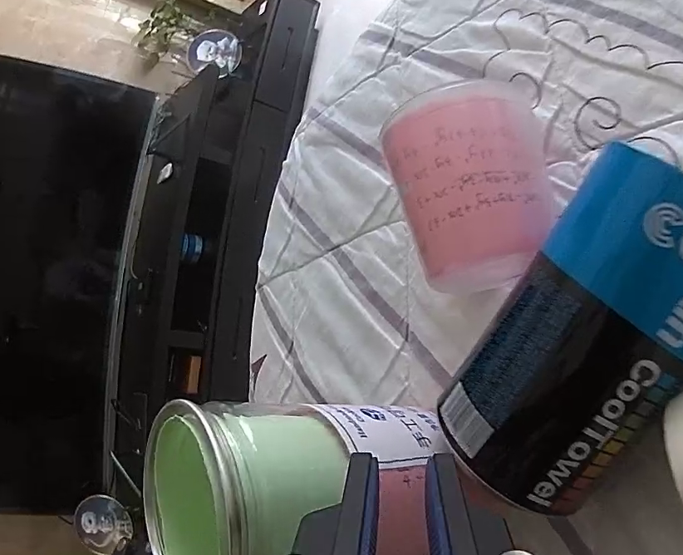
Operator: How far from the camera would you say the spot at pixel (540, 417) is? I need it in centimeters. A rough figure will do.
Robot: 13
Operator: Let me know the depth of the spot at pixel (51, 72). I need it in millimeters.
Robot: 1407
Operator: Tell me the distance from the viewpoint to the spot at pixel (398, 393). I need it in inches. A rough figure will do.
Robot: 10
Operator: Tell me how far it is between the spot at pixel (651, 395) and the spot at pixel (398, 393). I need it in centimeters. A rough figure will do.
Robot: 14
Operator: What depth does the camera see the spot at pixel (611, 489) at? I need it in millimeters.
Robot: 156
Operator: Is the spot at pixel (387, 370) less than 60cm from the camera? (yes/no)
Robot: Yes
